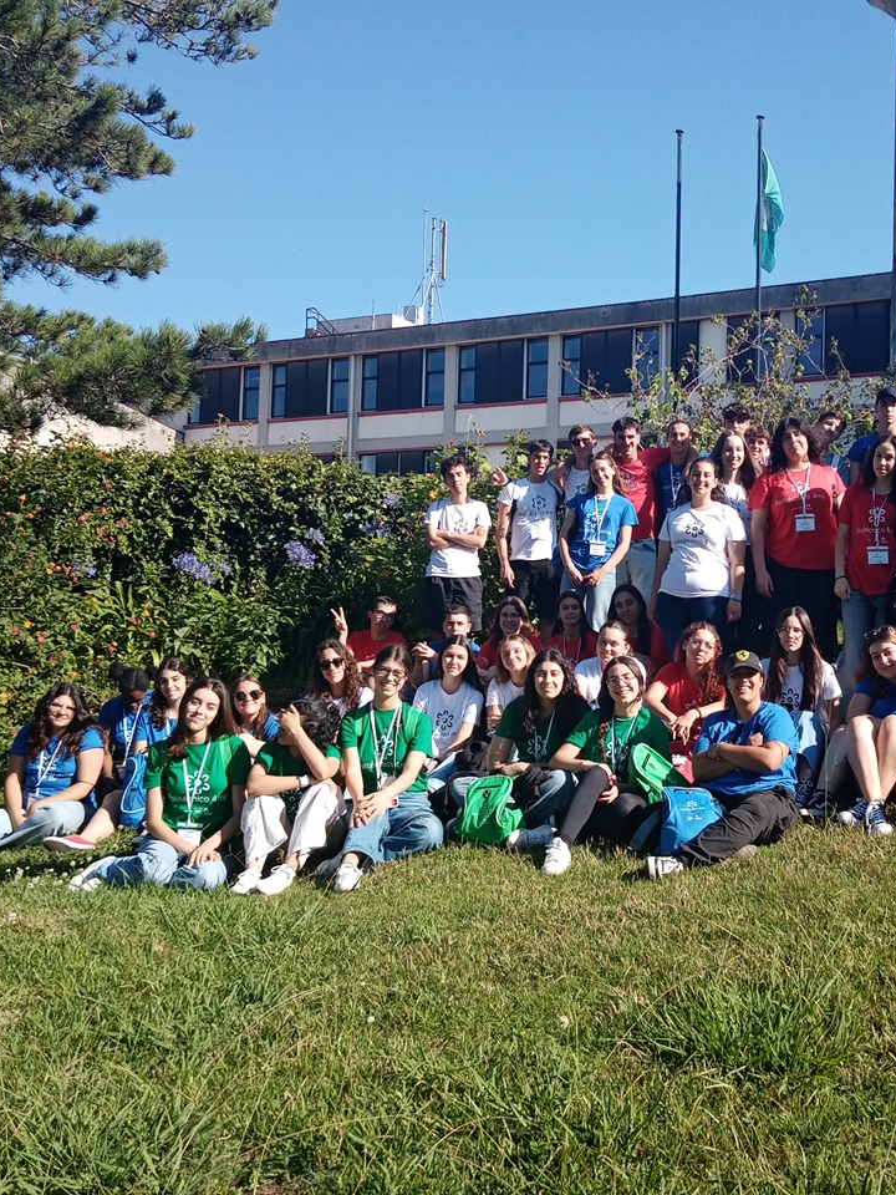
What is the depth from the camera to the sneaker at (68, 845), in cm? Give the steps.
Edge pixels: (43, 844), (94, 843)
Actual span parallel to the image plane ≈ 22.6 cm
Apparent span = √((94 - 43)² + (844 - 843)²) = 51 px
Focal length ≈ 1200 px
Depth = focal length × actual span / apparent span = 1200 × 22.6 / 51 = 531.8 cm
